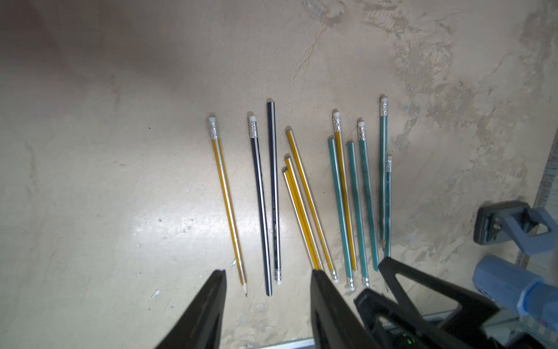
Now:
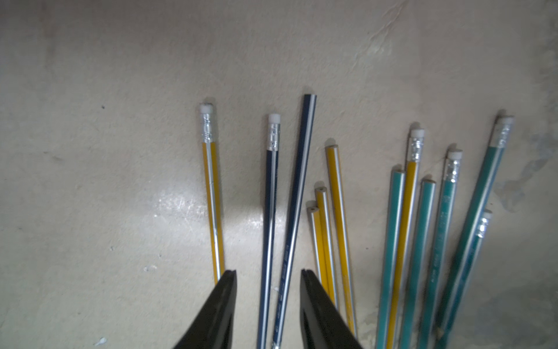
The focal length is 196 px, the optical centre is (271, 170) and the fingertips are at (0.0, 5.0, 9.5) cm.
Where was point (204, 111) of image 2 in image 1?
[211, 120]
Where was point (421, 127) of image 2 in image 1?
[338, 111]
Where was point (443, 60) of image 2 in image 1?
[341, 72]
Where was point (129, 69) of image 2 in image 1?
[164, 103]
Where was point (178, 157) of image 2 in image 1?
[197, 152]
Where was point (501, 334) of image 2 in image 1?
[425, 239]
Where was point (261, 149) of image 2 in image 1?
[247, 138]
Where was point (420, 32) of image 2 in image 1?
[325, 59]
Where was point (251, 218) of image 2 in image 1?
[247, 184]
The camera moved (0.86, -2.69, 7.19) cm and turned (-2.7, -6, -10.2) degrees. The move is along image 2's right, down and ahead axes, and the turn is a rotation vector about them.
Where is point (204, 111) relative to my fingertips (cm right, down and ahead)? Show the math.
In image 1: (211, 120)
Lens distortion: small
Corrected for the turn = (211, 120) rotated by (2.7, 6, 10.2) degrees = (242, 103)
Disparity in x = 242 - 204 = 38 px
Pixels from centre = 242 - 271 = -29 px
Depth = (focal length * move right - pixels from centre * move ahead) / disparity = (196 * 0.86 - (-29) * 7.19) / 38 = (168.56 - (-208.51)) / 38 = 377.07 / 38 = 9.9 cm
Right of the camera: about -3.4 cm
Down from the camera: about -2.8 cm
Offset = (right, down, depth) - fingertips = (-3.4, -2.8, 9.9) - (0.0, 5.0, 9.5) = (-3.4, -7.8, 0.4) cm
Between the fingers? no
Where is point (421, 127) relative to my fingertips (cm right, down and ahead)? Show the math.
In image 1: (338, 111)
Lens distortion: small
Corrected for the turn = (338, 111) rotated by (2.7, 6, 10.2) degrees = (374, 113)
Disparity in x = 374 - 421 = -47 px
Pixels from centre = 374 - 271 = 103 px
Depth = (focal length * move right - pixels from centre * move ahead) / disparity = (196 * 0.86 - 103 * 7.19) / (-47) = (168.56 - 740.57) / (-47) = -572.01 / (-47) = 12.2 cm
Right of the camera: about 9.4 cm
Down from the camera: about -2.5 cm
Offset = (right, down, depth) - fingertips = (9.4, -2.5, 12.2) - (0.0, 5.0, 9.5) = (9.4, -7.5, 2.7) cm
Between the fingers? no
